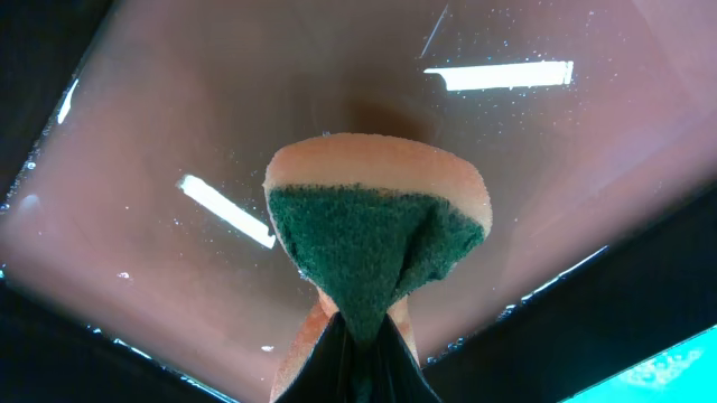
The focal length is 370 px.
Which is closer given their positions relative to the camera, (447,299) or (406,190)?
(406,190)

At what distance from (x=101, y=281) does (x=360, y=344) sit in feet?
0.43

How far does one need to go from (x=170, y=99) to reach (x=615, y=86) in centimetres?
13.8

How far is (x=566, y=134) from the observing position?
0.382ft

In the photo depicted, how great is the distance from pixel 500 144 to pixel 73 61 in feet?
0.44

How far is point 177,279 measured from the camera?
5.94 inches

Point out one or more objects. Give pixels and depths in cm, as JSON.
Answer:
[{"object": "sponge", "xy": [375, 234], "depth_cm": 8.1}]

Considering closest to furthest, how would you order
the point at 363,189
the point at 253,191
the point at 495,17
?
the point at 363,189 < the point at 495,17 < the point at 253,191

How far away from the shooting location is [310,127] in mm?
119

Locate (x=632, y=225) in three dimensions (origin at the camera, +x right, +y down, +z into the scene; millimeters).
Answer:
(98, 8, 130)

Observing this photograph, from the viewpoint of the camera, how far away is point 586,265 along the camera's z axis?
5.43 inches

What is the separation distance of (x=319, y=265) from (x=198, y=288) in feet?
0.31

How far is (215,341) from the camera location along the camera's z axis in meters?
0.17

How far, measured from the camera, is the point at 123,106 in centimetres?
11.8

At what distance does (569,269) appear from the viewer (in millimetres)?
140

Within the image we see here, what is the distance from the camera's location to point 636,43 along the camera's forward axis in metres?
0.10

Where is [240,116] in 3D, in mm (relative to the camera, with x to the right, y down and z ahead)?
(-39, -28, 118)

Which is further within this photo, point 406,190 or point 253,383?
point 253,383
